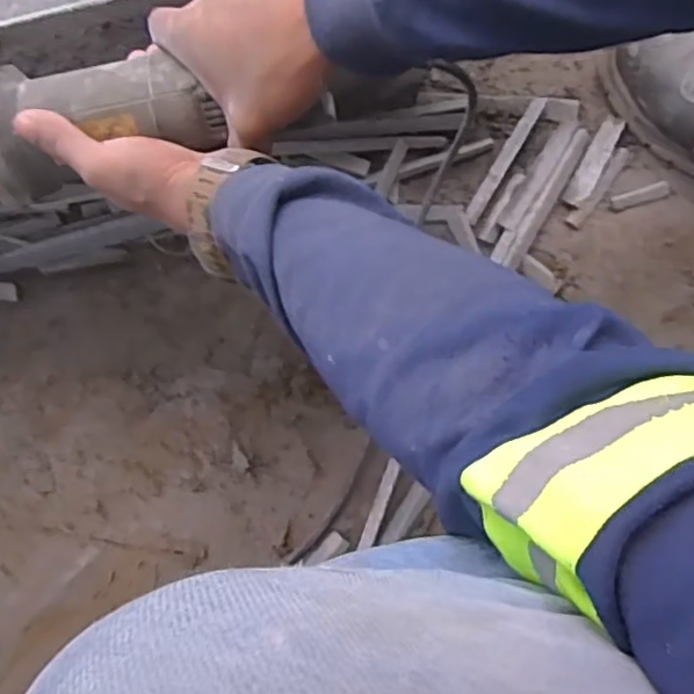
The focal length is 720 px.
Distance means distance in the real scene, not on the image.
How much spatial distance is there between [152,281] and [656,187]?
453mm

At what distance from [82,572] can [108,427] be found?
119 millimetres

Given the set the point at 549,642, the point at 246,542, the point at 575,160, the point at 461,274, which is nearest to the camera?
the point at 549,642

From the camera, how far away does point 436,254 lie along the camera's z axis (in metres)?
0.298

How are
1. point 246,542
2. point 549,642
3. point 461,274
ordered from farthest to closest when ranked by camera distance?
point 246,542
point 461,274
point 549,642

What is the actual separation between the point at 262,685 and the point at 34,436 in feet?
1.820

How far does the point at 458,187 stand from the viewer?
0.652 metres

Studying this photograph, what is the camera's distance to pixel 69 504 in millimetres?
600

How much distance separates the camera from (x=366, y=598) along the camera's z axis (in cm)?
15.4

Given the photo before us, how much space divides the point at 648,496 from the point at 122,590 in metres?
0.500

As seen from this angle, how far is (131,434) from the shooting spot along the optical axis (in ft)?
2.005

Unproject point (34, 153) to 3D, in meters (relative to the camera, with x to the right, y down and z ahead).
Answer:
(-0.181, -0.112, 0.418)

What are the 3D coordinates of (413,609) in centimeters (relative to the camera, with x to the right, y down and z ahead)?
(1.4, 5.6, 15.4)

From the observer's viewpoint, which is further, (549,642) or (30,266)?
(30,266)

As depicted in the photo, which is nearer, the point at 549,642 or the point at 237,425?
the point at 549,642

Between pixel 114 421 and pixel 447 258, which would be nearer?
pixel 447 258

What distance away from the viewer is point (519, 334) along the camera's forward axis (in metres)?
0.257

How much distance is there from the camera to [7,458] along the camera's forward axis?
61.4 centimetres

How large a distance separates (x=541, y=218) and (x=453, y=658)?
1.786 feet

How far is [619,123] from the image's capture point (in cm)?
64.3

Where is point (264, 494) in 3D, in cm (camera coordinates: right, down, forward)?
(-6.9, 12.3, 59.8)

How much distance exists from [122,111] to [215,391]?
0.873ft

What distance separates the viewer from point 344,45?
1.136ft
